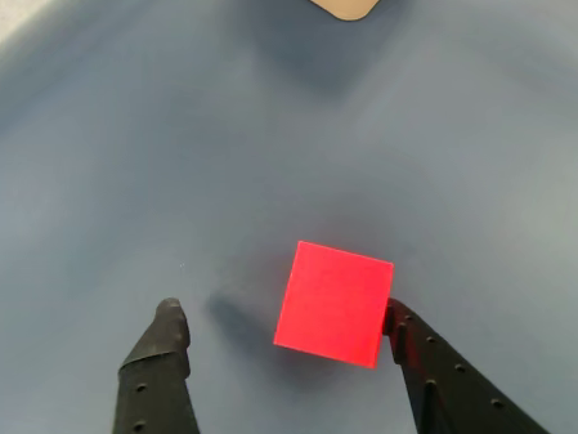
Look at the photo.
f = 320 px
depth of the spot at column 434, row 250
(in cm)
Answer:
14.5 cm
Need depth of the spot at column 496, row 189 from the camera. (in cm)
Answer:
14.8 cm
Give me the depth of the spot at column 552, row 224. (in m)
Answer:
0.143 m
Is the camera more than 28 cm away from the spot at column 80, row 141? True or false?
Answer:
False
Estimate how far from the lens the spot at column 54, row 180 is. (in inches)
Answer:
6.4 in
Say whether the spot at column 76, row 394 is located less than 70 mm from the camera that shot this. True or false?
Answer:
False
